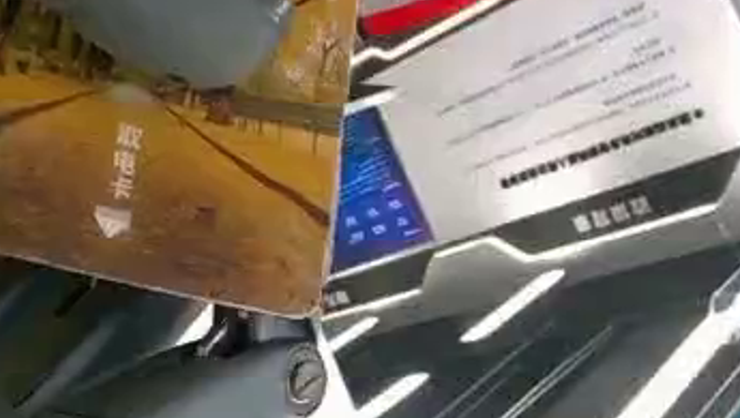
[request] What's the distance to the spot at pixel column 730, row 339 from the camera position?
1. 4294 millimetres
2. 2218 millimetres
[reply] 1
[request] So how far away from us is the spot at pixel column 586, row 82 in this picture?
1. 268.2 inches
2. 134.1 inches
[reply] 1
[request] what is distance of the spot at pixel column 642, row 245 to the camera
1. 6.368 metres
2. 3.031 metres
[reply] 1
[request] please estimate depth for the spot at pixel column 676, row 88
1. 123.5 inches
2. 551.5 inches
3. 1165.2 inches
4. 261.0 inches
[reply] 4
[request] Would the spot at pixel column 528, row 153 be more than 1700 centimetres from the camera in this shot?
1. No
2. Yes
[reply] 1
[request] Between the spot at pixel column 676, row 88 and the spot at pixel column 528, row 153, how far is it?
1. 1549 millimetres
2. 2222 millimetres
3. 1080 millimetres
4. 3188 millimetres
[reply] 3
